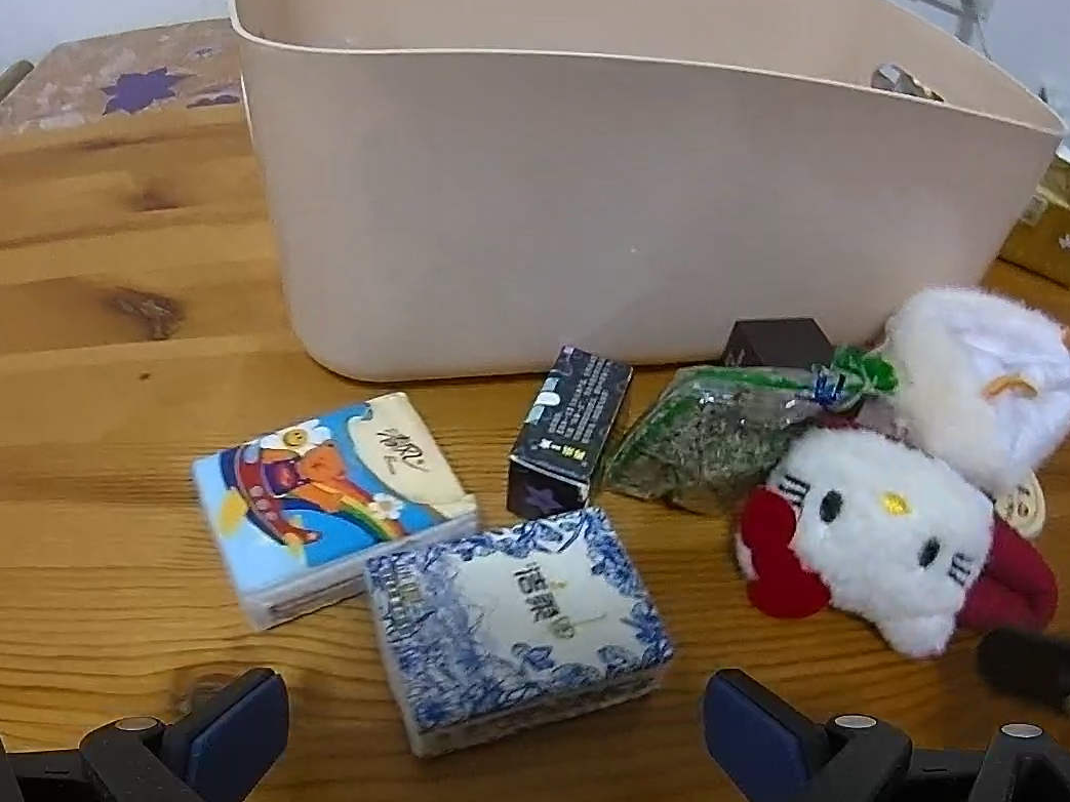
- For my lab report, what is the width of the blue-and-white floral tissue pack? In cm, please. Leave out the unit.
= 6.5
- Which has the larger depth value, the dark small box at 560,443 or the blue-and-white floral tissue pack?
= dark small box
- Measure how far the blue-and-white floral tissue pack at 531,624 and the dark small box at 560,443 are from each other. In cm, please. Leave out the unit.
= 5.6
